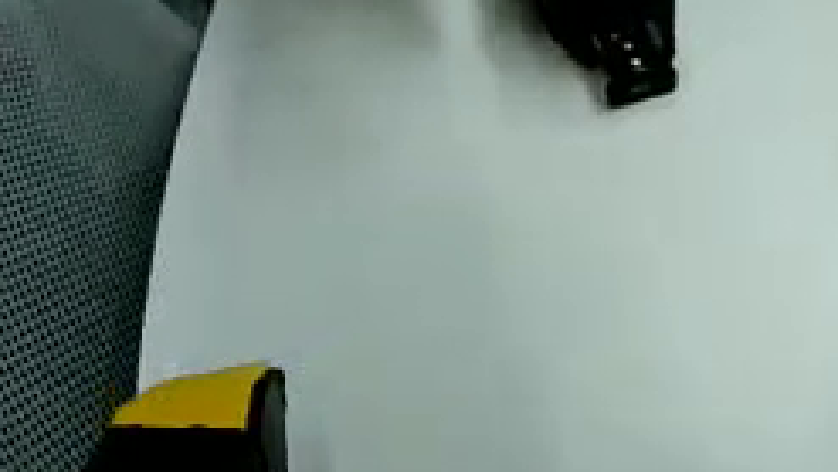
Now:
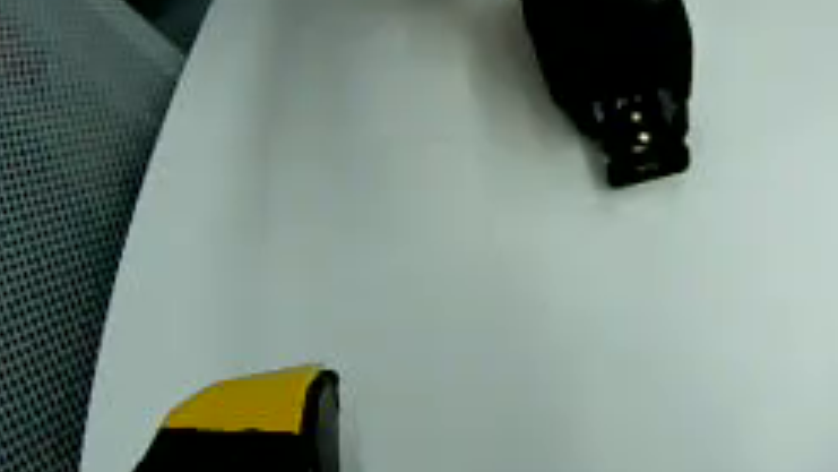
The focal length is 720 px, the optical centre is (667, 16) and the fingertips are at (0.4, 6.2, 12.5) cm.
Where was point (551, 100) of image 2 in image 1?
[552, 41]
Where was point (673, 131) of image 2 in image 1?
[662, 55]
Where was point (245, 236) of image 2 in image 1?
[271, 208]
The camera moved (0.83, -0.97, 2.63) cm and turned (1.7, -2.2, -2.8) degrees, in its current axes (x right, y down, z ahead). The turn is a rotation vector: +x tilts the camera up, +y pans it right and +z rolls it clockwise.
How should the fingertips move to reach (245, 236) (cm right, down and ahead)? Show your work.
Match in image 1: (271, 208)
Lens distortion: too large to triangulate
Estimated depth: about 21.0 cm
Right of the camera: about -14.6 cm
Down from the camera: about 7.6 cm
From the fingertips = (right, down, depth) - fingertips = (-14.6, 7.6, 21.0) - (0.4, 6.2, 12.5) = (-15.0, 1.4, 8.5) cm
If I closed now, would that point be between the fingertips? no
